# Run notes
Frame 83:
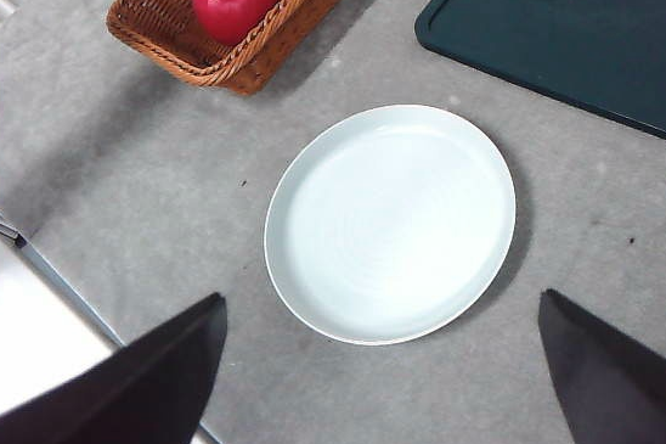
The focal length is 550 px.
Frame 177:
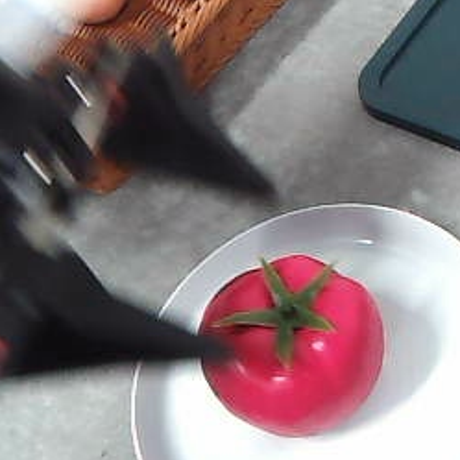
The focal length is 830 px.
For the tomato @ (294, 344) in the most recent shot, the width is eight centimetres.
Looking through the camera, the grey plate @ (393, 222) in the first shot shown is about forty centimetres away.
